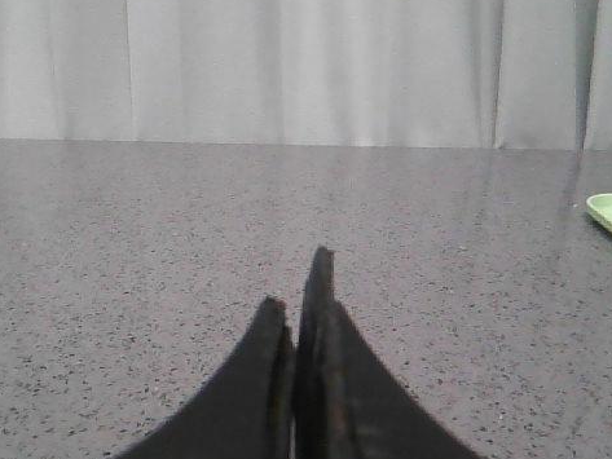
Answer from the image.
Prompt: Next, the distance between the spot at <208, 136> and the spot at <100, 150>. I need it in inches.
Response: 4.9 in.

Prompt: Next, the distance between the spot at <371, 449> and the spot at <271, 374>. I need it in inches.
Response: 1.0 in.

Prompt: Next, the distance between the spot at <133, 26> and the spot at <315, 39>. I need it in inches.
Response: 8.1 in.

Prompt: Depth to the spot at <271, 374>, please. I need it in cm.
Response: 9.2 cm.

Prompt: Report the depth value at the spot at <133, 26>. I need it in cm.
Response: 71.7 cm.

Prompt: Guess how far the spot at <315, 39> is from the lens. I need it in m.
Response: 0.723 m.

